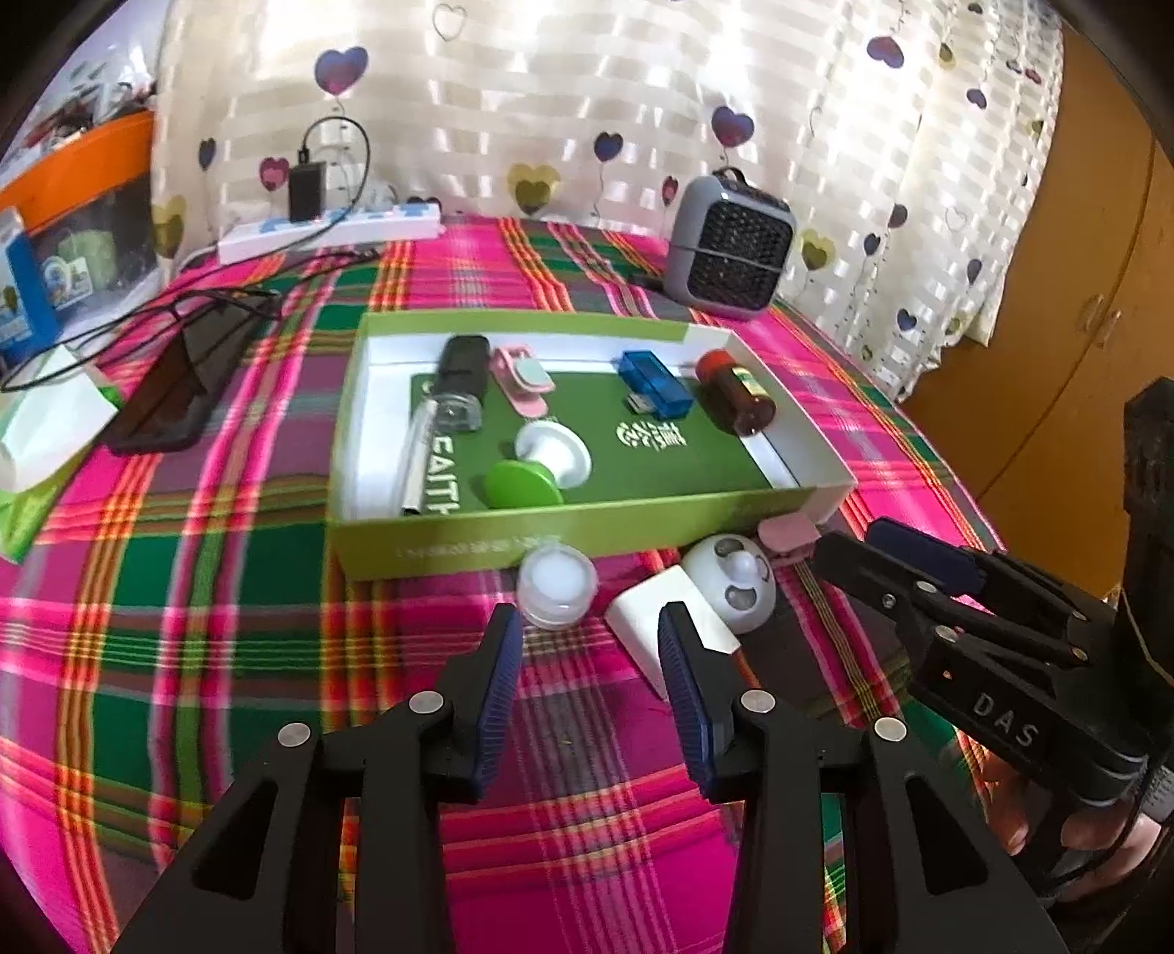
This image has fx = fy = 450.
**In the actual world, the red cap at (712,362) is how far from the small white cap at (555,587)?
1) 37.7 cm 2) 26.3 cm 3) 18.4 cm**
3

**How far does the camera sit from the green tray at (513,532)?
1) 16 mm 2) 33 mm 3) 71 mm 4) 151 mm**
4

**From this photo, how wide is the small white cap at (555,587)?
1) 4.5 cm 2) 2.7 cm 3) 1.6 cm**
2

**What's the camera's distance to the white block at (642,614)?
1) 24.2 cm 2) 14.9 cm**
2

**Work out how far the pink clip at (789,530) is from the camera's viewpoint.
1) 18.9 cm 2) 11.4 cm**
1

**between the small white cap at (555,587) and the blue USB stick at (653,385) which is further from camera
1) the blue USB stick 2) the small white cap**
1

